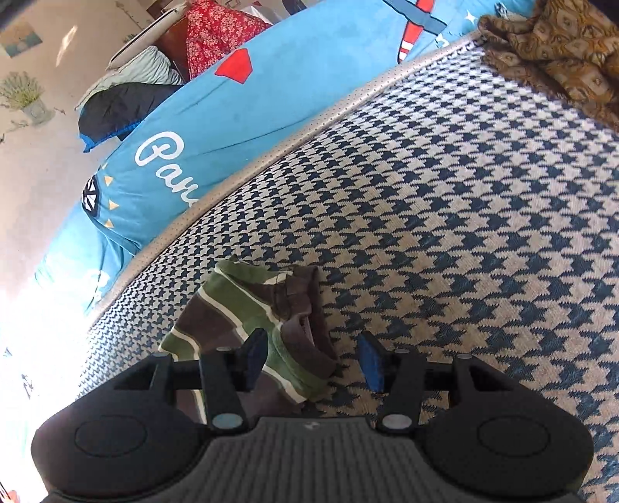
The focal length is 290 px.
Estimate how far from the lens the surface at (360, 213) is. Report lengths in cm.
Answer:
24.4 centimetres
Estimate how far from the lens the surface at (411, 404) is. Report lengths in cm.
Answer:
6.2 centimetres
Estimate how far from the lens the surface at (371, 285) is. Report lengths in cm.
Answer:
20.3 centimetres
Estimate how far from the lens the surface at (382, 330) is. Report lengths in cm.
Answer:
17.9 centimetres
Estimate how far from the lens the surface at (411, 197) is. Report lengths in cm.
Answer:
22.4 centimetres
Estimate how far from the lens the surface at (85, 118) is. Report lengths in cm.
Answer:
84.6 centimetres
